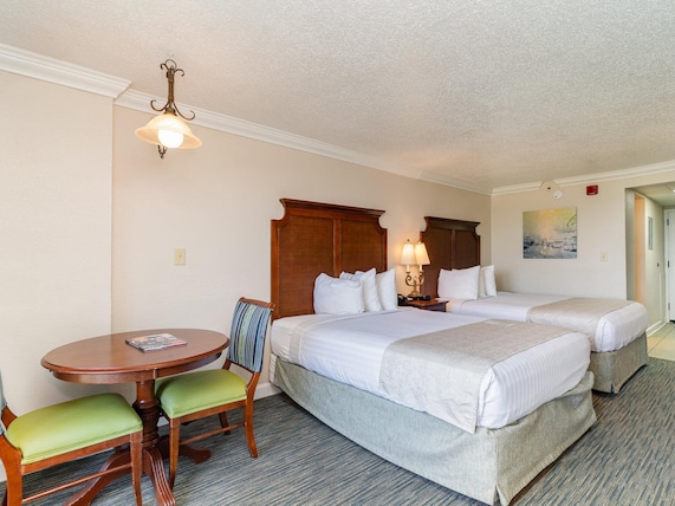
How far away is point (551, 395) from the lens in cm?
210

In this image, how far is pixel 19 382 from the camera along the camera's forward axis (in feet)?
7.08

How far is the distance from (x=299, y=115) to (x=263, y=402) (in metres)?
2.44

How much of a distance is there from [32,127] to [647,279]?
7289 mm

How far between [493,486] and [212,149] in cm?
294

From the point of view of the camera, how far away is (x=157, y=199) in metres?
2.74

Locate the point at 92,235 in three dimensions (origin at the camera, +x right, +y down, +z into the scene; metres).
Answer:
(-1.57, -0.11, 2.38)

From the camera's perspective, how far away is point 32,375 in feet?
7.21

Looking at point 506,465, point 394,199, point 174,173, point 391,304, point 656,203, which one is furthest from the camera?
point 656,203

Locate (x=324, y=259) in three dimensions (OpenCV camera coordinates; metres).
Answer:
(-0.13, 0.07, 3.71)

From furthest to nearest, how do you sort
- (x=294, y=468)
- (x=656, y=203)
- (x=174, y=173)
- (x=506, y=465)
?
(x=656, y=203) > (x=174, y=173) > (x=294, y=468) > (x=506, y=465)

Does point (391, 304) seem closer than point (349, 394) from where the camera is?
No

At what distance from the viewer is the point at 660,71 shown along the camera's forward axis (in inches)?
85.4

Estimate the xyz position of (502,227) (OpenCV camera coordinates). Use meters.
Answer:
(2.66, -0.41, 5.83)

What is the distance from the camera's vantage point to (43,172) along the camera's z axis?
2.23 meters

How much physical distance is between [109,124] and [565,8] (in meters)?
2.69

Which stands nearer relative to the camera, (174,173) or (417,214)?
(174,173)

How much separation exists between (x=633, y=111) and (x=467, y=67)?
1.60 metres

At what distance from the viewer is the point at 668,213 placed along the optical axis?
646 centimetres

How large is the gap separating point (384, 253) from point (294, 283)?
1287 millimetres

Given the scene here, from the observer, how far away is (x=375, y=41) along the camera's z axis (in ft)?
6.32

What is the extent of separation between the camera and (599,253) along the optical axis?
4792 millimetres

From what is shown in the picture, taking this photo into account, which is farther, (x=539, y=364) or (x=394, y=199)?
(x=394, y=199)
